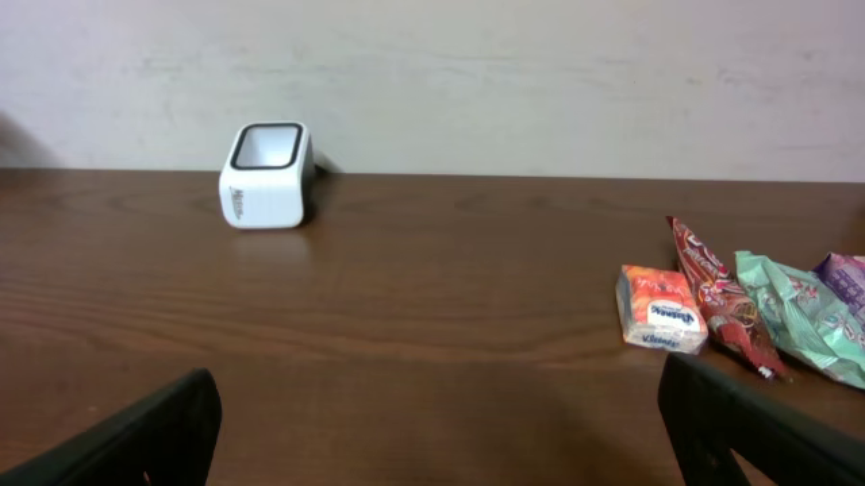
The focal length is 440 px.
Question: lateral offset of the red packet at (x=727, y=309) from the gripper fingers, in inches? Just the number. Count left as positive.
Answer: -9

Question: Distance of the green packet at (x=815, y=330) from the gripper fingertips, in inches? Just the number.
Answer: 13

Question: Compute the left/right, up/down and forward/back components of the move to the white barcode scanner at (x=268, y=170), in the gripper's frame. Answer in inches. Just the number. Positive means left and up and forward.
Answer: +7, -2, +15

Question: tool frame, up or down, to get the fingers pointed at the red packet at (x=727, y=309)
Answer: down

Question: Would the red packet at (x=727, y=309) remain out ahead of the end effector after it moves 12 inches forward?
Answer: nope

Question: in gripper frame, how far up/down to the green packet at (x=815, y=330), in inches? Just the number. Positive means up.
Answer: -4

